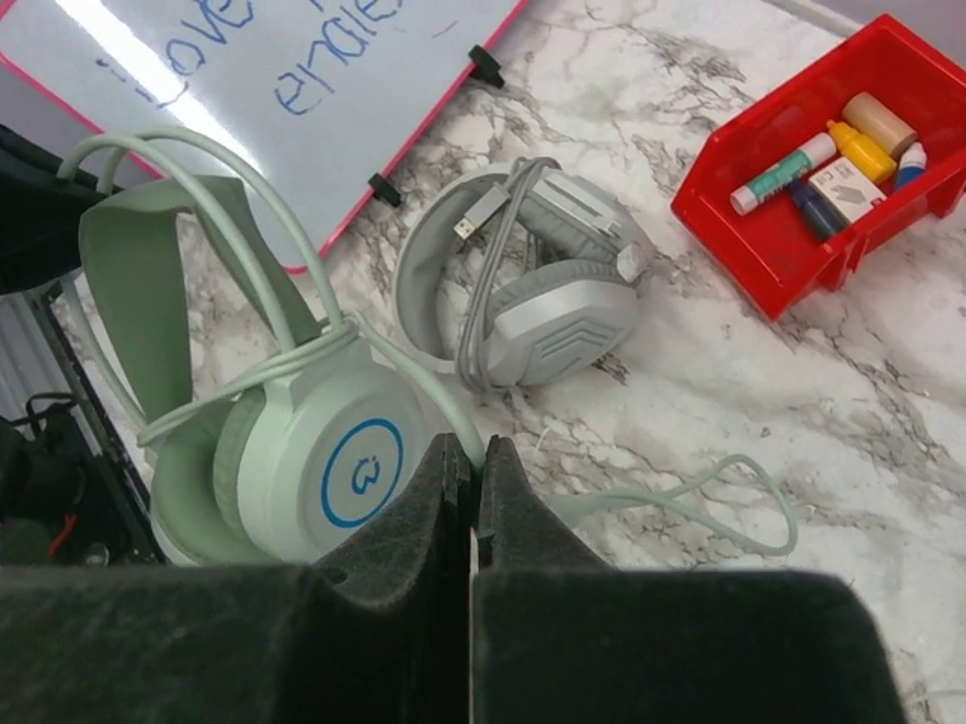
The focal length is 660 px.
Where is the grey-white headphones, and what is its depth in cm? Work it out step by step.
Pixel: (542, 325)
Opposite edges: (464, 381), (580, 178)
Span in the image = sqrt((580 - 464)^2 + (381 - 178)^2) = 234 px
Actual span ≈ 16.4 cm
Depth = focal length * actual span / span in the image = 660 * 16.4 / 234 = 46.3 cm
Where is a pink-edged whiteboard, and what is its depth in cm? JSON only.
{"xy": [311, 82], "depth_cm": 57.2}
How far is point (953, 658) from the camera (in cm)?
37.9
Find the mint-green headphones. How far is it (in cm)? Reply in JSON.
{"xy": [286, 453], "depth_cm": 25.7}
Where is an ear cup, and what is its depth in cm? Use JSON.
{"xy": [249, 406], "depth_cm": 27.0}
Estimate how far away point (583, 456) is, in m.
0.489
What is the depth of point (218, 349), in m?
0.641
